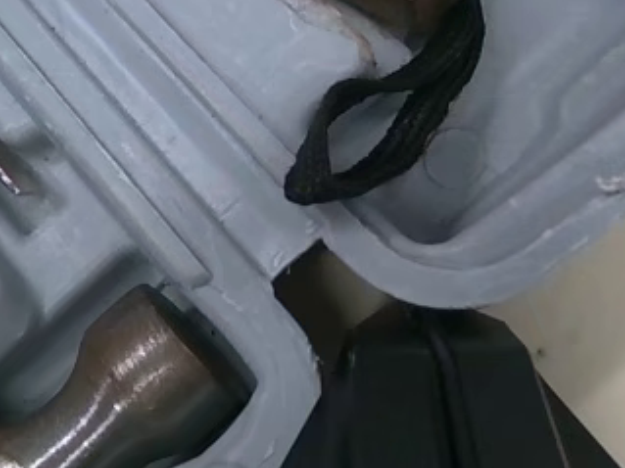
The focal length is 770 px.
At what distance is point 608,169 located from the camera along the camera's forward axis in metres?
0.086

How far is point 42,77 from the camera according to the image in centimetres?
10.1

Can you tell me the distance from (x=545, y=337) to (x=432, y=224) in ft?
0.072

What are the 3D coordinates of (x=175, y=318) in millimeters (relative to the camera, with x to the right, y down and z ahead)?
(-16, 10, 93)

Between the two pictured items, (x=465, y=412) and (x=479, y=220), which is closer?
(x=465, y=412)

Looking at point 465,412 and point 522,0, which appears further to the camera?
point 522,0

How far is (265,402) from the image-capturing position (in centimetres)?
8.6

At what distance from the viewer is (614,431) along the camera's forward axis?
0.094 meters

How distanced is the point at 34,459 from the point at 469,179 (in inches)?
2.44

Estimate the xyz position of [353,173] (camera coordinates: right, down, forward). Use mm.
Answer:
(5, -7, 89)

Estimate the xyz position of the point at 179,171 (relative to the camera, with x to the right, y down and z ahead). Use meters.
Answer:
(-0.016, -0.008, 0.094)

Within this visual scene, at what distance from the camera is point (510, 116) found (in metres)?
0.096

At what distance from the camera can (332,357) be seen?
0.340 feet

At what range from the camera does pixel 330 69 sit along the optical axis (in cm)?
9.6

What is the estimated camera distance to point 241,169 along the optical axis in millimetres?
93

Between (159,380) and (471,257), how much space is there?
0.039 meters

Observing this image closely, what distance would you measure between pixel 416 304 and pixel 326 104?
0.026m

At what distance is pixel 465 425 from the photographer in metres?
0.069

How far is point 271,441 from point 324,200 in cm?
2.7

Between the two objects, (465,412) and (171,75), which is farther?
(171,75)

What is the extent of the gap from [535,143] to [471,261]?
18 millimetres
